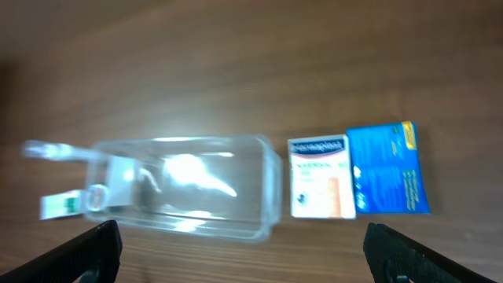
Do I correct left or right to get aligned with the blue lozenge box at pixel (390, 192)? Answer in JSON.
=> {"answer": "right"}
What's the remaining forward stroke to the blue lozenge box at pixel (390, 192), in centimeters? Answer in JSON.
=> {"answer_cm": 18.8}
